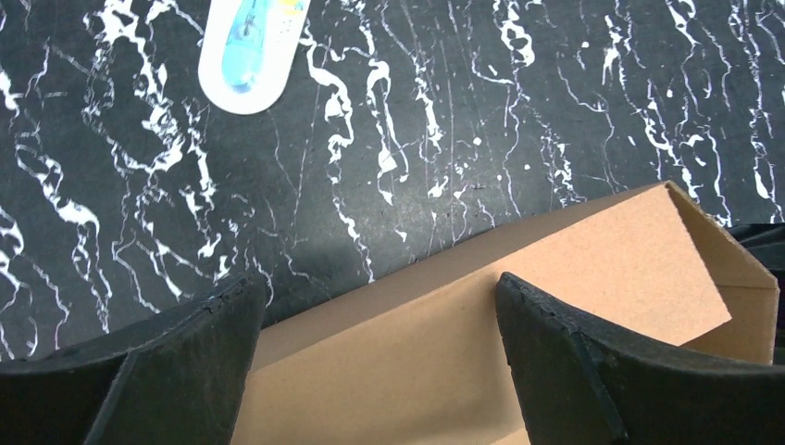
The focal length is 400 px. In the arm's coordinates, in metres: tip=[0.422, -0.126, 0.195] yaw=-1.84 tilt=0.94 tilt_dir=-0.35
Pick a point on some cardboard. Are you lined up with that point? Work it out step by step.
Cardboard: pixel (380, 370)
Where the gripper would land if lowered vertically: (357, 261)
Error right in the picture ≈ 0.000 m
Error up in the picture ≈ -0.034 m
Picture right, in the arm's axes = (cos(yaw), sin(yaw)) = (cos(-1.84), sin(-1.84)) = (-0.266, -0.964)
Picture up, in the arm's axes = (-sin(yaw), cos(yaw)) = (0.964, -0.266)
Move = error right × picture right + error up × picture up = 0.000 × (-0.266, -0.964) + (-0.034) × (0.964, -0.266) = (-0.033, 0.009) m
New position = tip + move = (0.422, -0.126) + (-0.033, 0.009) = (0.389, -0.117) m
Distance to move = √((-0.033)² + 0.009²) = 0.034 m
Lined up (within 0.02 m)? 0.034 ≥ 0.02, so no
